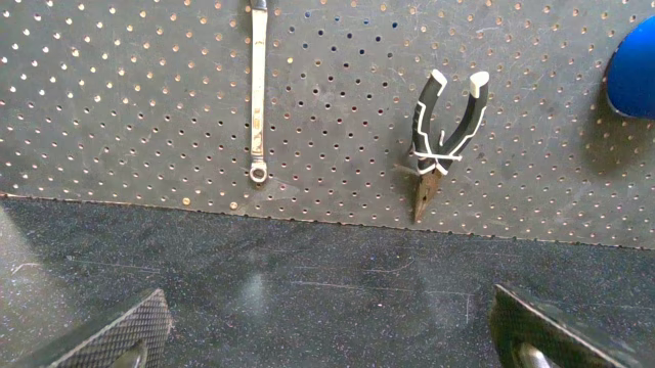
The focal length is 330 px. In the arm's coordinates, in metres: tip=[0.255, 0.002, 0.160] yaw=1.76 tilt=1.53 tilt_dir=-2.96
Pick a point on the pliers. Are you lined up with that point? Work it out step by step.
Pliers: at (435, 158)
Where the gripper would land if it went straight down: below the image
Gap right in the image ~ 0.101 m
Gap up in the image ~ 0.225 m
Image right, in the arm's axes = (cos(yaw), sin(yaw)) = (cos(1.76), sin(1.76)) = (-0.188, 0.982)
Image up, in the arm's axes = (-sin(yaw), cos(yaw)) = (-0.982, -0.188)
Move = gap right * image right + gap up * image up = 0.101 * (-0.188, 0.982) + 0.225 * (-0.982, -0.188) = (-0.240, 0.057) m
Target = tip + move = (0.255, 0.002) + (-0.240, 0.057) = (0.015, 0.059) m
Distance to move = sqrt((-0.240)**2 + 0.057**2) = 0.247 m
Lined up (within 0.02 m)? 0.247 >= 0.02, so no
